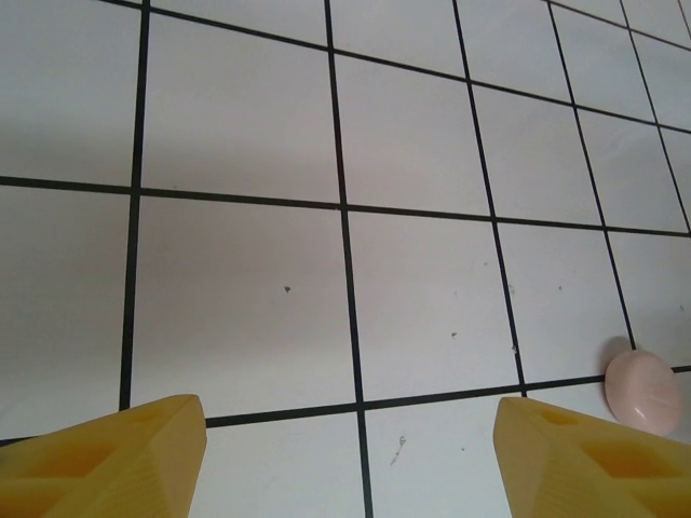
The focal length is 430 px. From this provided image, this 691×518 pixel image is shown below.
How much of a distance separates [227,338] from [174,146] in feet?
0.307

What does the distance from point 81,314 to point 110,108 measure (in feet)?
0.311

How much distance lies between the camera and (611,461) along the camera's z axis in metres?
0.063

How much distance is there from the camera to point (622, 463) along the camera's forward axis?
63 mm

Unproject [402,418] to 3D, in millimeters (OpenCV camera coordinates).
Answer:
(28, 76, 206)

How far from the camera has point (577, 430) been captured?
2.68 inches

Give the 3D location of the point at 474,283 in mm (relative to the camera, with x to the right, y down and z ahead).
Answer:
(75, 12, 244)

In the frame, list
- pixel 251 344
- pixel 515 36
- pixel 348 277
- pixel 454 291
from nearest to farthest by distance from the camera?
pixel 251 344 < pixel 348 277 < pixel 454 291 < pixel 515 36

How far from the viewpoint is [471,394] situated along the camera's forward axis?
0.224 m

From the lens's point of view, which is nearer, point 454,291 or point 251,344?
point 251,344

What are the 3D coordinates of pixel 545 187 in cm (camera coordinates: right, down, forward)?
(13.8, -5.0, 28.9)

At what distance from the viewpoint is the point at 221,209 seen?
201mm

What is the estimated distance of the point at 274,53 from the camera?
0.772 feet

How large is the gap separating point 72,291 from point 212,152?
0.087 m

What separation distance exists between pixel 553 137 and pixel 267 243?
22.8cm

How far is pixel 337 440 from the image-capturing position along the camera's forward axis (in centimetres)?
19.2

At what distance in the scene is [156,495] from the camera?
0.229ft

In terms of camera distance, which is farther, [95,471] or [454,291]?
[454,291]

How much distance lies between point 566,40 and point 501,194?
17.7 cm

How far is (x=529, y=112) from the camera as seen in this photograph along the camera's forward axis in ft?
0.995

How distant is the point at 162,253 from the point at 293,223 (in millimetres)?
62

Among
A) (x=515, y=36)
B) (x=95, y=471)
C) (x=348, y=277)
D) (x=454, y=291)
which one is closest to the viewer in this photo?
(x=95, y=471)

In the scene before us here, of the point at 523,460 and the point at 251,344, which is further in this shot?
the point at 251,344
